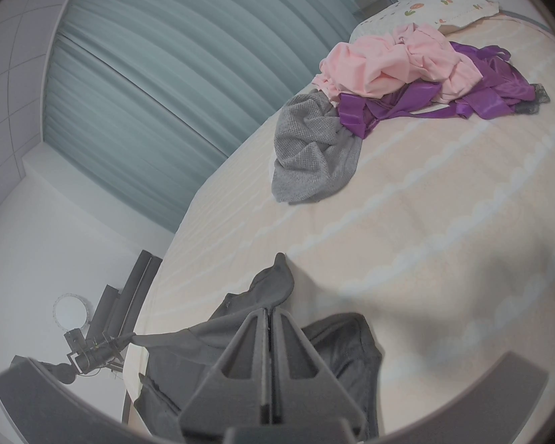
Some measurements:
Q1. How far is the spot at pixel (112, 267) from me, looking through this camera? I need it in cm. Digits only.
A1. 161.6

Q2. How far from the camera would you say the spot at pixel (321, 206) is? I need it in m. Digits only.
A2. 0.240

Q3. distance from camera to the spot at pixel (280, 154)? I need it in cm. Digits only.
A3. 25.8

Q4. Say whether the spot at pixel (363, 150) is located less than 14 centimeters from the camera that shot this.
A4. nope

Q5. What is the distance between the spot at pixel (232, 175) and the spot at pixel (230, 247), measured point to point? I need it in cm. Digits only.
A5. 44.9

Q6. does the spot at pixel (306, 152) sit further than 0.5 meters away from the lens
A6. nope

